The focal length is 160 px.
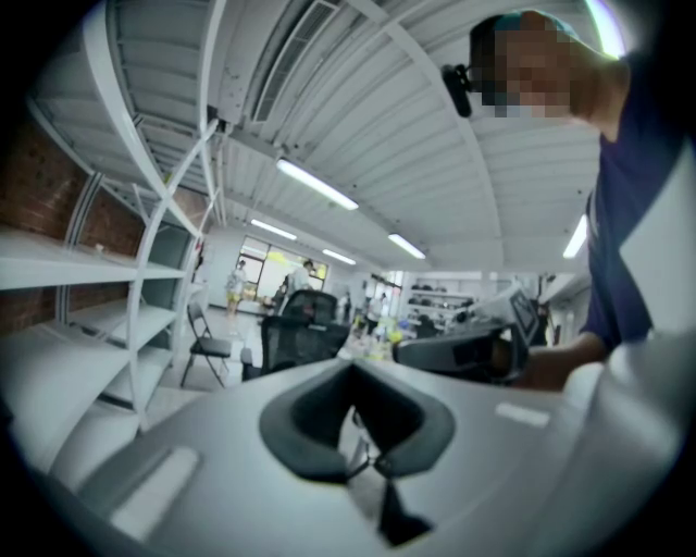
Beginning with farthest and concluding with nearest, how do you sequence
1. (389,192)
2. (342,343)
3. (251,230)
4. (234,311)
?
1. (251,230)
2. (234,311)
3. (389,192)
4. (342,343)

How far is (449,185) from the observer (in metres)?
1.78

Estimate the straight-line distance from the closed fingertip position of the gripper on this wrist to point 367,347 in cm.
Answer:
97.2

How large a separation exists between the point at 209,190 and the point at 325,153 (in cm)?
139.2

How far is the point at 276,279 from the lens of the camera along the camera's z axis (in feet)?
15.60

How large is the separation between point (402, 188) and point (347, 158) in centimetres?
87.6

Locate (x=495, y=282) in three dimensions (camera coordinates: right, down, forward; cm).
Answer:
(375.6, 10.4, 343.9)

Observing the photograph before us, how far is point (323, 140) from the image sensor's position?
1557 mm

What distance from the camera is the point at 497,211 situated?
1656 millimetres

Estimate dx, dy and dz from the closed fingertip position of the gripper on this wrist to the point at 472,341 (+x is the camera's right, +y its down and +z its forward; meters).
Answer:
(0.102, 0.003, 0.013)

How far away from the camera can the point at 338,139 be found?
151.9 cm

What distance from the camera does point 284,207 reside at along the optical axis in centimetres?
328.6

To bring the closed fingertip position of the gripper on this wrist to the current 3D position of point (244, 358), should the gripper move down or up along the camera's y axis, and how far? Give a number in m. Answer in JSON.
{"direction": "down", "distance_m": 0.441}

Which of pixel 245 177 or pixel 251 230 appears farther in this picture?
pixel 251 230

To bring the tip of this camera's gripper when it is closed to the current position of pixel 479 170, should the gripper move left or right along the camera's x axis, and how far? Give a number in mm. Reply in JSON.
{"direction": "right", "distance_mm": 1289}

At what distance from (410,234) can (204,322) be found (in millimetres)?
3728

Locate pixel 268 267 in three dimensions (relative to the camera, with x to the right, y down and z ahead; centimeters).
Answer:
(-247.0, -33.8, 462.7)

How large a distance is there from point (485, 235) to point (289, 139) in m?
3.46

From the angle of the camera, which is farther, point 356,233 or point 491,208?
point 356,233

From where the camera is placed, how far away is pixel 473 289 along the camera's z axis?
12.183 feet

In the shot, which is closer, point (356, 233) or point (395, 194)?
point (395, 194)

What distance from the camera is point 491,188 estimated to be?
1358 mm

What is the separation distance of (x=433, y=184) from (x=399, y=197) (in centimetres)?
56.2

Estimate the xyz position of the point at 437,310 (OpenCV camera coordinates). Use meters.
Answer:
(2.180, 0.807, 3.774)

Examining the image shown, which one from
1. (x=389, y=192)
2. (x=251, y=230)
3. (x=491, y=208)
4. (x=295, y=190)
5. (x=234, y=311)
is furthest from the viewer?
(x=251, y=230)

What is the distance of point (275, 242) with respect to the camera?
464.8 centimetres

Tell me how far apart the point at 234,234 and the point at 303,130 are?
411.5cm
